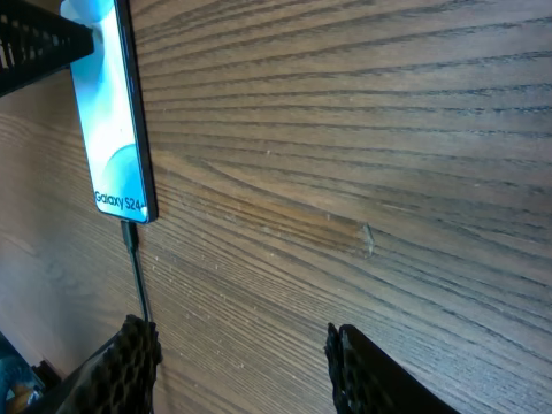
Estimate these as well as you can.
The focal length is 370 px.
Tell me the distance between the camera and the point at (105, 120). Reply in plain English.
Somewhere near 25.1 centimeters.

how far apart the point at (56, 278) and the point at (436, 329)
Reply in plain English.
40.4 centimeters

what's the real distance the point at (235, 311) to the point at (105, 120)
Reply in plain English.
~15.8 centimeters

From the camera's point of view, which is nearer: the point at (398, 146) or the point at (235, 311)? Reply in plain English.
The point at (398, 146) is closer.

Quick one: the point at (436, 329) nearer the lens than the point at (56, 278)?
yes

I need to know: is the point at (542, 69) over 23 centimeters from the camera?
no

